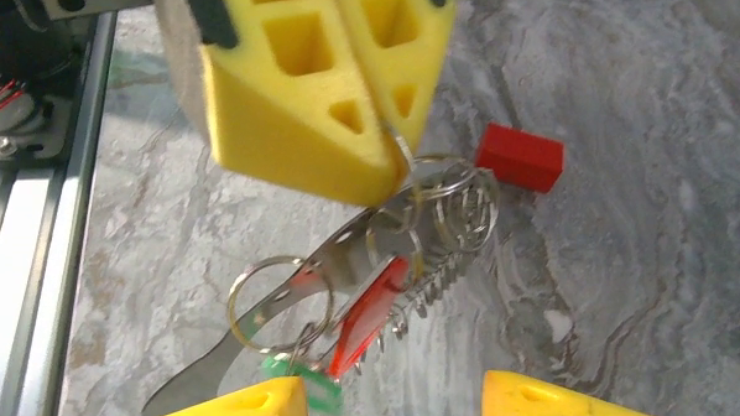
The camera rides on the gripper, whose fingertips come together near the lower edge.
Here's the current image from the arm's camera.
Q: How far does the block at column 519, row 159 sit from the gripper fingertips?
A: 0.284 meters, roughly.
